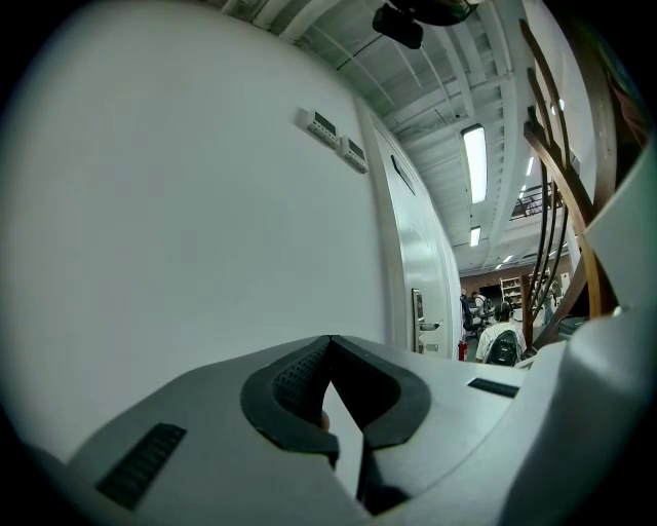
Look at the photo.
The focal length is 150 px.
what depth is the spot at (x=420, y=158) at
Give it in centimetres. 155.1 centimetres
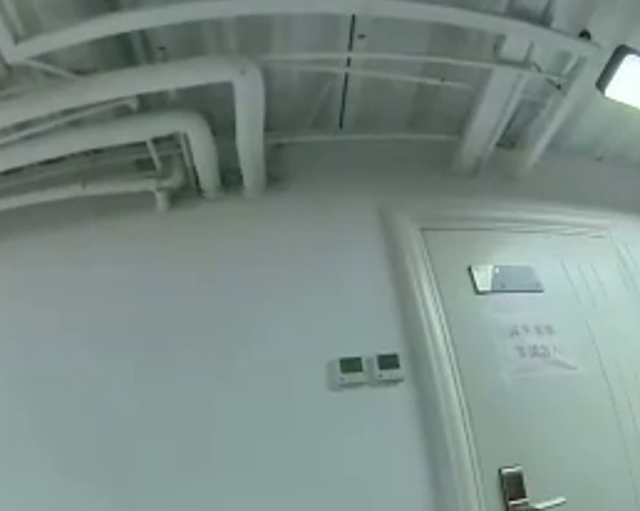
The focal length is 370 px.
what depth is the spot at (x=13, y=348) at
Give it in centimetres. 104.4 centimetres
